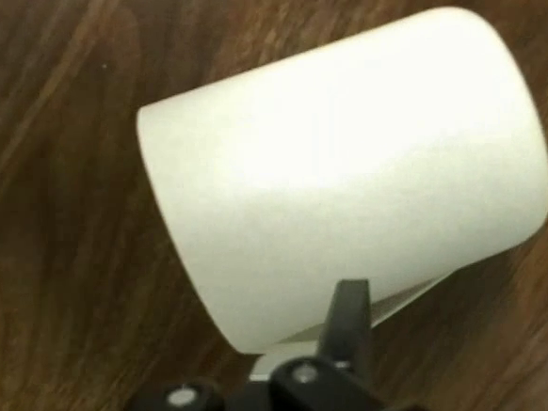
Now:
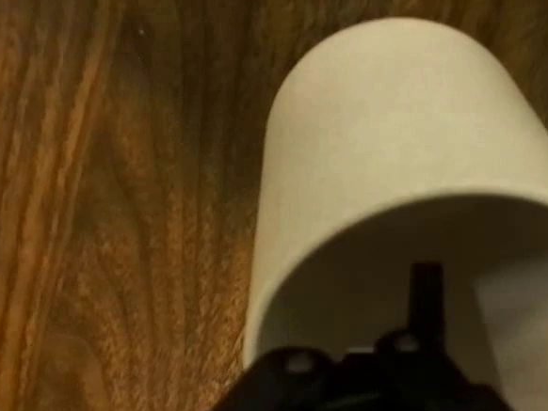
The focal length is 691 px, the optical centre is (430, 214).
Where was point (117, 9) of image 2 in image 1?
[87, 44]
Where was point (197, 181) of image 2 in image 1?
[116, 211]
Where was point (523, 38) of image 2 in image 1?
hidden
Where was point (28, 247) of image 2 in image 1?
out of view
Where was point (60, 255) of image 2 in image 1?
out of view
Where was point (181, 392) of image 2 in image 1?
out of view
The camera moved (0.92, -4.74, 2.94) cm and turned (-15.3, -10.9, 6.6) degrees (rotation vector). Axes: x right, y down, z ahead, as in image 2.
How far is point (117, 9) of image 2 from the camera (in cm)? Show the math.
Same point in image 1: (87, 44)
Lens distortion: small
With the camera's turn undone = (87, 44) rotated by (15.3, 10.9, -6.6) degrees = (187, -112)
Shift in y = -112 - 9 = -121 px
Pixels from centre = -112 - 214 = -326 px
Depth = (focal length * move down - pixels from centre * move ahead) / shift = (691 * (-4.74) - (-326) * 2.94) / (-121) = (-3275.34 - (-958.44)) / (-121) = -2316.9 / (-121) = 19.1 cm
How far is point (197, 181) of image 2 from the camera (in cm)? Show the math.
Same point in image 1: (116, 211)
Lens distortion: small
With the camera's turn undone = (116, 211) rotated by (15.3, 10.9, -6.6) degrees = (248, 56)
Shift in y = 56 - 181 = -125 px
Pixels from centre = 56 - 214 = -158 px
Depth = (focal length * move down - pixels from centre * move ahead) / shift = (691 * (-4.74) - (-158) * 2.94) / (-125) = (-3275.34 - (-464.52)) / (-125) = -2810.82 / (-125) = 22.5 cm
